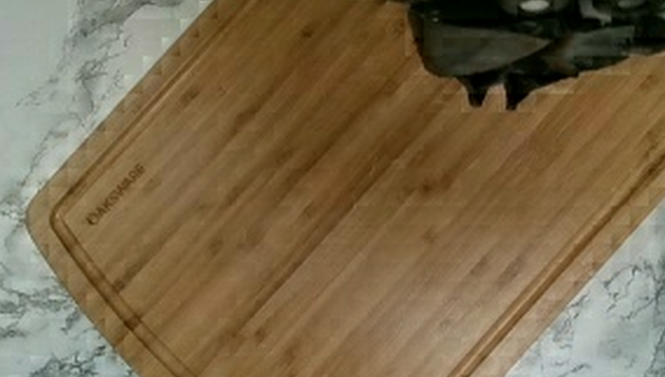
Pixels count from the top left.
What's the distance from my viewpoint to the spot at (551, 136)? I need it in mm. I'd say 437mm.
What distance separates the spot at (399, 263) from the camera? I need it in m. The camera is 0.440m from the spot at (399, 263).
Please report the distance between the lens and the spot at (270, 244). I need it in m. I'd say 0.452m.
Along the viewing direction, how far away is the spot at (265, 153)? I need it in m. I'd say 0.461m.
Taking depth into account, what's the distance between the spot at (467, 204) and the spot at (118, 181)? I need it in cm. Roughly 22.2cm.
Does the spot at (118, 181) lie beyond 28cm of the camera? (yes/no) yes
